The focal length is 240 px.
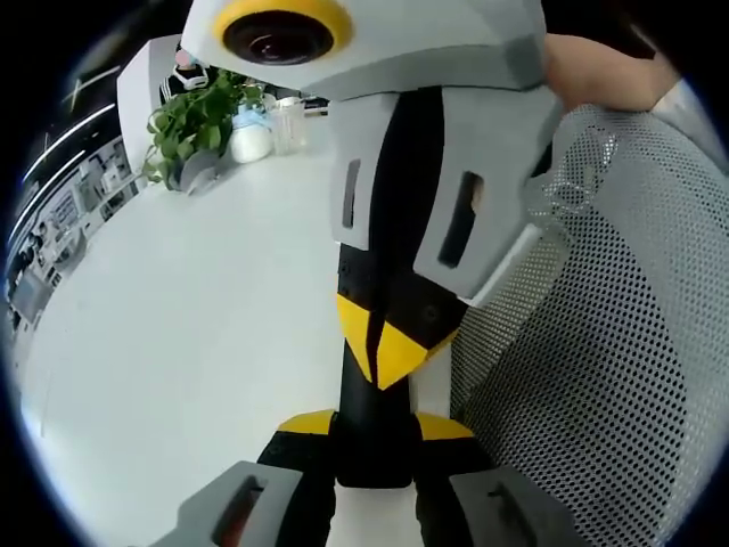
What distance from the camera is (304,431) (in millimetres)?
82

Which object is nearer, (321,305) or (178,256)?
(321,305)

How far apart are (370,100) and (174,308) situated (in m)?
0.248

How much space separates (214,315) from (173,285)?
0.094 meters

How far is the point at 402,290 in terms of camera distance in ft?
0.297

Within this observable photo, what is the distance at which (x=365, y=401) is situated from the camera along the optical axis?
0.343 ft

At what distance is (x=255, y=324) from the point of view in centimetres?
17.2

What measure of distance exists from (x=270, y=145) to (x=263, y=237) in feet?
1.257

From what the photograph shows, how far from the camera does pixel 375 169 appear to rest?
77 mm

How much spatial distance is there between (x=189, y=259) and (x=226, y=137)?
36.7cm

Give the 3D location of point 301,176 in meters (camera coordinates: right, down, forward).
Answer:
(-0.127, -0.192, 0.361)

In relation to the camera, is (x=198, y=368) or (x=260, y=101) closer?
(x=198, y=368)

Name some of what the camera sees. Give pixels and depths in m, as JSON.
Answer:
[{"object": "black remote", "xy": [374, 445], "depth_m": 0.094}]

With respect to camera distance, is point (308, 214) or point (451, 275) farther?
point (308, 214)

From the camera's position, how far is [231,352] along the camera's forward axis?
0.507 ft

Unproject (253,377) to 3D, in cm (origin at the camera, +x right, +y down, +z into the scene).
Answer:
(-8.5, 6.1, 14.3)

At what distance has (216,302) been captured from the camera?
0.186 m

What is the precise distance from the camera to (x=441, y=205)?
0.060 metres
